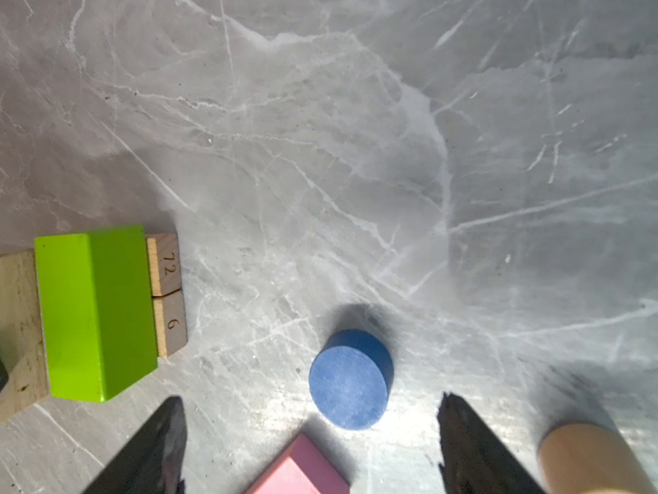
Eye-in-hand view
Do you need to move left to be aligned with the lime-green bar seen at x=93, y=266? yes
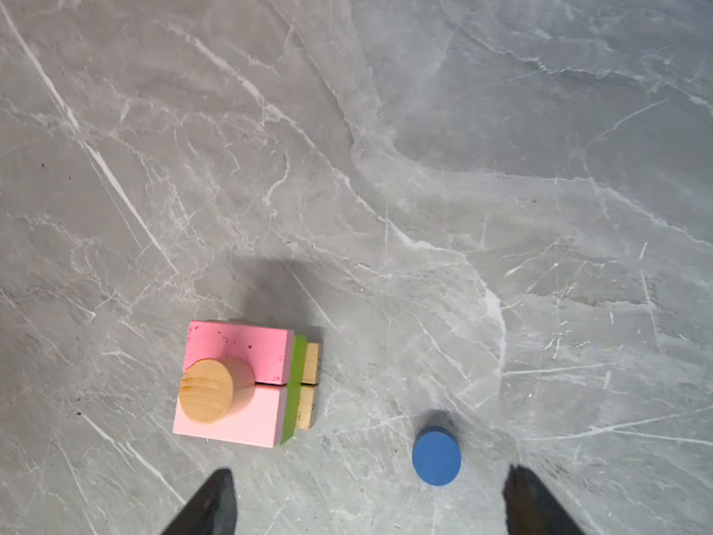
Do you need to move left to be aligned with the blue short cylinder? no
